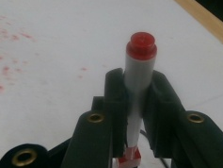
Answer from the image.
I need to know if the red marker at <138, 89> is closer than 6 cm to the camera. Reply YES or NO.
NO.
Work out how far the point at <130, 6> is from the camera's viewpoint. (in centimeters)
33.7 cm.
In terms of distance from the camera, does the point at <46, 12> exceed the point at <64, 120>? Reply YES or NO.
YES.
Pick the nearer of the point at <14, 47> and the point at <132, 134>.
The point at <132, 134>, by the look of it.
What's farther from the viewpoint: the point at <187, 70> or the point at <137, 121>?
The point at <187, 70> is further.
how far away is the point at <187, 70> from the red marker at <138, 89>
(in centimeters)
18.8 cm or so.
